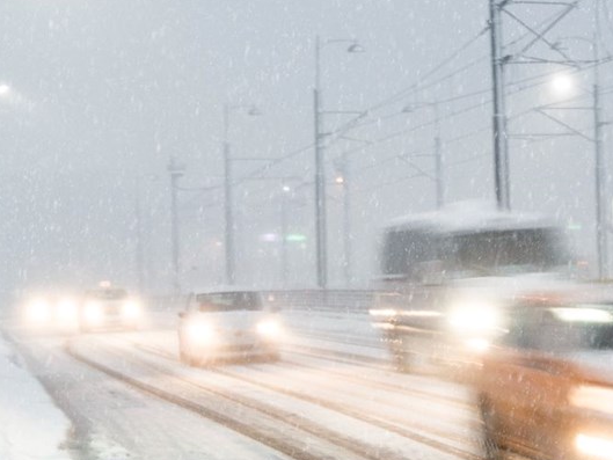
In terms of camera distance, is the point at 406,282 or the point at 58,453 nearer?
the point at 58,453

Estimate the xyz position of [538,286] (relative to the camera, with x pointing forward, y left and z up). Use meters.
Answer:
(9.77, -1.99, -0.49)

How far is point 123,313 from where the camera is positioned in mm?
40042

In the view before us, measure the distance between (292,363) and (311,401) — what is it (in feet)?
23.6

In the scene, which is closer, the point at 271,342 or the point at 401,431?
the point at 401,431

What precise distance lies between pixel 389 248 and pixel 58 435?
1211cm

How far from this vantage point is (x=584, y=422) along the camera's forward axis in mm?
8345

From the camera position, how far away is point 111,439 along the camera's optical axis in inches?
485

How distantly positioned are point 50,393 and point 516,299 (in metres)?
9.94

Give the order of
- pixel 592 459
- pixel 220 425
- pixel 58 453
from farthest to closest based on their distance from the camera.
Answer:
pixel 220 425 > pixel 58 453 > pixel 592 459

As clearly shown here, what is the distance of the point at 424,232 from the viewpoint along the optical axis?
21.7 meters

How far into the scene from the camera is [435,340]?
18596mm

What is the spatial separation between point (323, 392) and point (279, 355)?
6.15 metres

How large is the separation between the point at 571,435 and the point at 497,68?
60.7 feet

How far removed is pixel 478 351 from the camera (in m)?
10.6

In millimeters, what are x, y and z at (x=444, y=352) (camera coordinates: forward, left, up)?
(18179, -2199, -1954)

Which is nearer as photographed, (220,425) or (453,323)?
(220,425)

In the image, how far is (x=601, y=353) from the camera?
8.48m

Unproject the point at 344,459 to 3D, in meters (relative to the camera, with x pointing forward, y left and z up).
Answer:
(10.50, -0.35, -2.09)

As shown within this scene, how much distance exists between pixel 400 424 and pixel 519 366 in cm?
368

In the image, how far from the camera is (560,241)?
20.3m

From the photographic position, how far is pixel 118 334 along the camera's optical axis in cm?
3844

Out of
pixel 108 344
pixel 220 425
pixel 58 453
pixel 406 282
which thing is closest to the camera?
pixel 58 453
